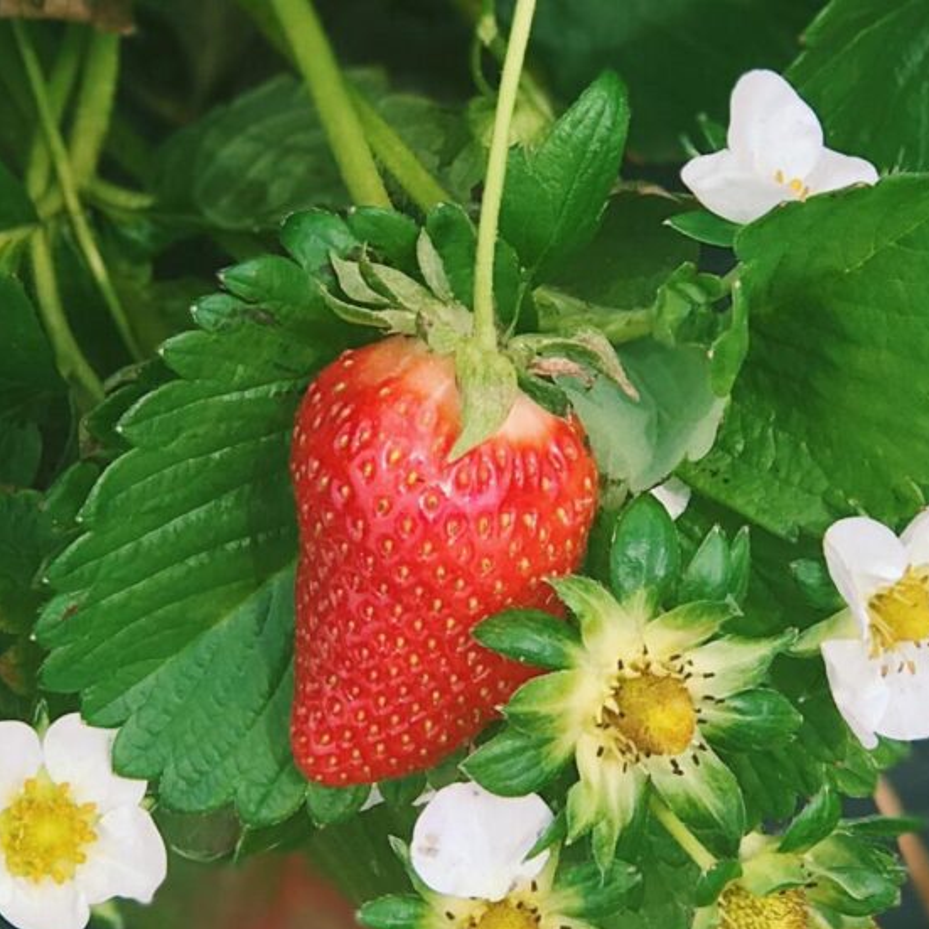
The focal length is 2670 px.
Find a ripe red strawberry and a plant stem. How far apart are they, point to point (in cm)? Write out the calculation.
Ripe red strawberry: pixel (418, 557), depth ≈ 30.2 cm
Plant stem: pixel (73, 189), depth ≈ 38.5 cm
Gap across the image ≈ 6.8 cm
Depth gap = 38.5 - 30.2 = 8.3 cm
Distance = √(gap across the image² + depth gap²) = √(6.8² + 8.3²) = 10.7 cm
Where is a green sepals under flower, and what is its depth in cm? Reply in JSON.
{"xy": [636, 693], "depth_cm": 29.6}
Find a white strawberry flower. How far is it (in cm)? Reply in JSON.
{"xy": [53, 826], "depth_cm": 33.1}
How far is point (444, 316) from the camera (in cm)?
30.0
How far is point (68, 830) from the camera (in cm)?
33.2
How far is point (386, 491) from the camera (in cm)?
30.0
